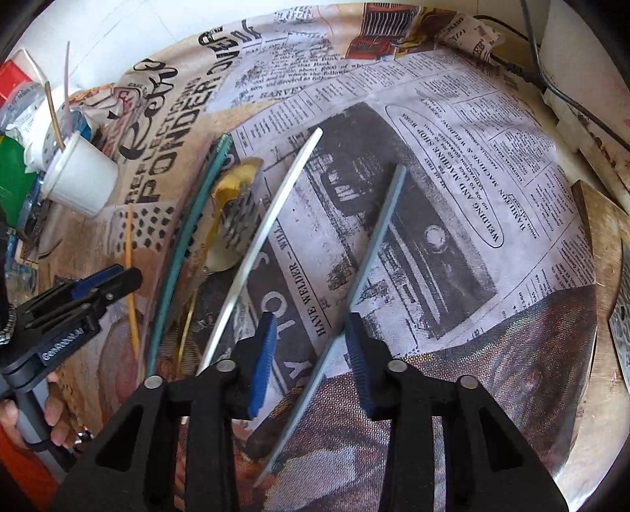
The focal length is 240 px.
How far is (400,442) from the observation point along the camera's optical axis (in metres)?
0.045

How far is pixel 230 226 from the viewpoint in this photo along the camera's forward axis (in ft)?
0.509

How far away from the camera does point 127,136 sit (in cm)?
26.0

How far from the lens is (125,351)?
0.160 meters

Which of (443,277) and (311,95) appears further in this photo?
(311,95)

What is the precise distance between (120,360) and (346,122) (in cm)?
28.1

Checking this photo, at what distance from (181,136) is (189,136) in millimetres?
15

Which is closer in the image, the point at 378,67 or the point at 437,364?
the point at 437,364

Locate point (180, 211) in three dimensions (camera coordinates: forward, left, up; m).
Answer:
(0.178, 0.105, 0.040)

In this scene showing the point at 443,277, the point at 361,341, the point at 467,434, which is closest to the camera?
the point at 467,434

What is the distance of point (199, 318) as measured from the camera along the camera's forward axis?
0.491 feet

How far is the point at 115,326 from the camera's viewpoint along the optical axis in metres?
0.169

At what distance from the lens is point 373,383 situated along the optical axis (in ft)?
0.236

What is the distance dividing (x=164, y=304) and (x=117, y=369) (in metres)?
0.103

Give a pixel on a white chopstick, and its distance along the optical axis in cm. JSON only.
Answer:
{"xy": [268, 223], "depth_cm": 14.9}

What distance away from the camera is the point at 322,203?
5.85 inches

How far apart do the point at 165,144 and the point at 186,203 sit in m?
0.110

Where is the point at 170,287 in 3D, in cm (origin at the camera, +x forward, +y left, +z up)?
(15.5, 10.0, -2.0)

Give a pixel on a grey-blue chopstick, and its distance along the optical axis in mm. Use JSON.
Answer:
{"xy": [377, 236], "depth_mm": 136}

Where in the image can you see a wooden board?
(603, 314)
